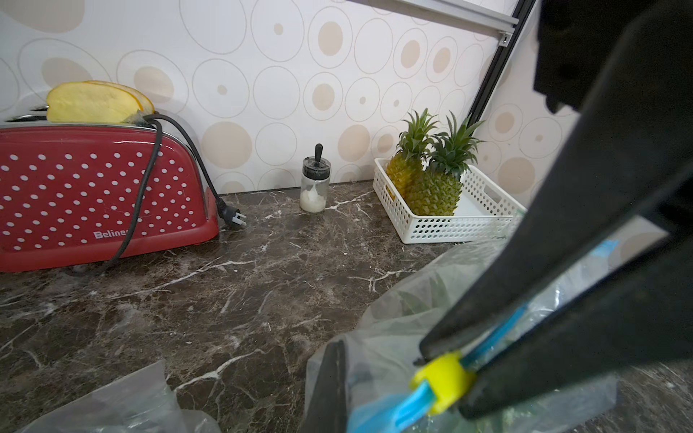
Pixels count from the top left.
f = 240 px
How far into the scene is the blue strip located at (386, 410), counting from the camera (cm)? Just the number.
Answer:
6.0
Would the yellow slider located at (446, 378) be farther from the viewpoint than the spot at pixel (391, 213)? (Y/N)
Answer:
N
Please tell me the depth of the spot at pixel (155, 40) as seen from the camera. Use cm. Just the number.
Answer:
41.0
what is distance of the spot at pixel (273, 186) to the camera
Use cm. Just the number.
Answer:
66.7
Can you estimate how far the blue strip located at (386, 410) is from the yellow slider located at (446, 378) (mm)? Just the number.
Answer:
17
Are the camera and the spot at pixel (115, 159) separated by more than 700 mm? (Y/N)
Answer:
N
